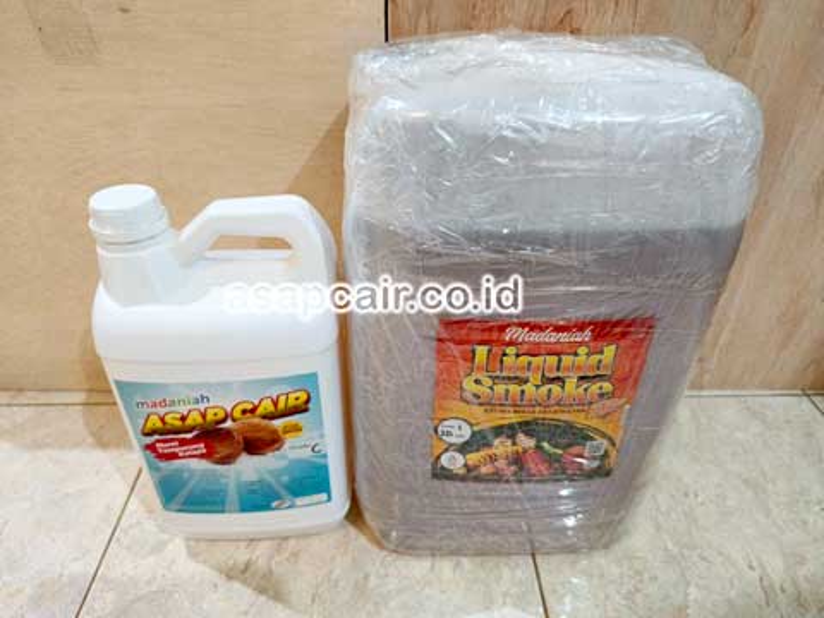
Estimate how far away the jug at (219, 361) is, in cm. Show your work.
Edges: (219, 199), (219, 538)
Actual size ≈ 30.1 cm
Size in pixels = 538 - 199 = 339 px
Focal length ≈ 550 px
Distance from the camera = focal length × actual size / size in pixels = 550 × 30.1 / 339 = 48.8 cm
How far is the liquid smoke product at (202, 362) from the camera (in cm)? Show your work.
Edges: (218, 200), (218, 538)
Actual size ≈ 30.1 cm
Size in pixels = 538 - 200 = 338 px
Distance from the camera = focal length × actual size / size in pixels = 550 × 30.1 / 338 = 49.0 cm
